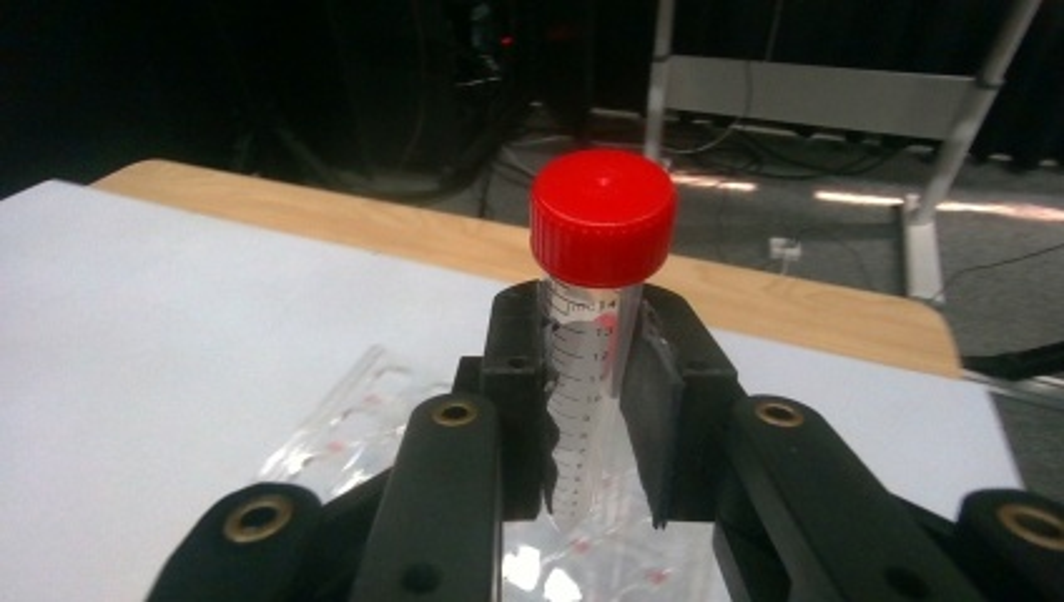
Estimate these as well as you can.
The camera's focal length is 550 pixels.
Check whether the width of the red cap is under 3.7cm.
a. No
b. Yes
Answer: b
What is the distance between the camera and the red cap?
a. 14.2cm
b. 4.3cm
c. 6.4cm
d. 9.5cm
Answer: c
